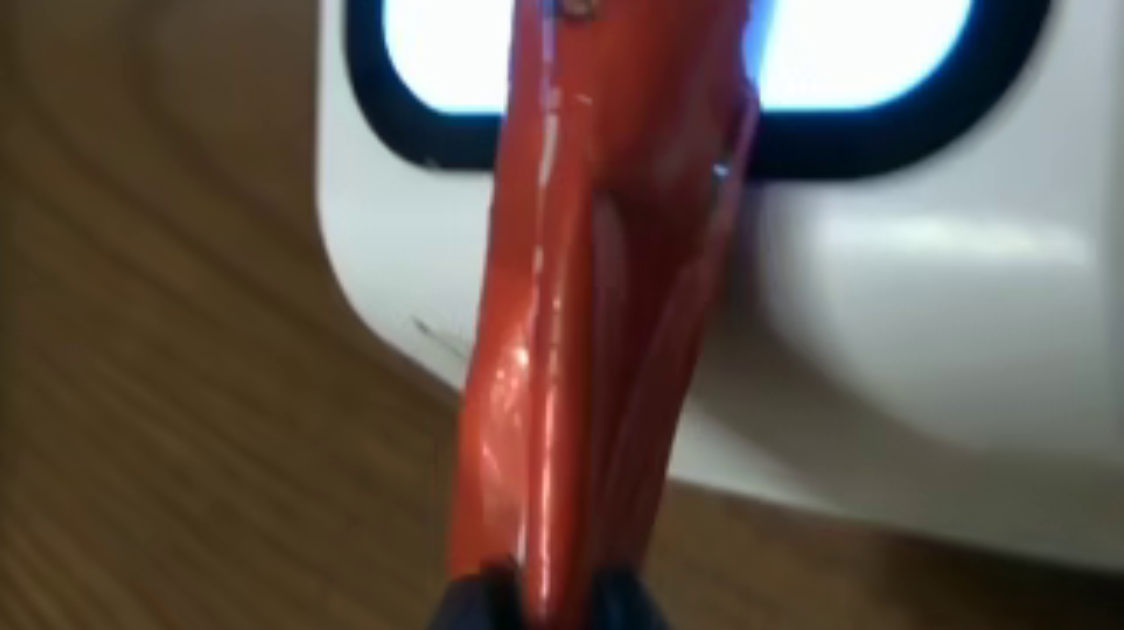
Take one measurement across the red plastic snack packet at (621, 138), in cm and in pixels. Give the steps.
Physical size ~ 1.9 cm
Edge pixels: (506, 116), (744, 162)
Size in the image = sqrt((744 - 506)**2 + (162 - 116)**2) = 242 px
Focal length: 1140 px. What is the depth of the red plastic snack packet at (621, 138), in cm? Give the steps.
Depth = focal length * physical size / size in the image = 1140 * 1.9 / 242 = 9.0 cm
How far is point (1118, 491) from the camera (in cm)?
9.1
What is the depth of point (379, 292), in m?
0.124
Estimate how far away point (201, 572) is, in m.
0.214
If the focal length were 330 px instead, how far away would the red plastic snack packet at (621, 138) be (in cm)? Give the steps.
Depth = focal length * physical size / size in the image = 330 * 1.9 / 242 = 2.6 cm
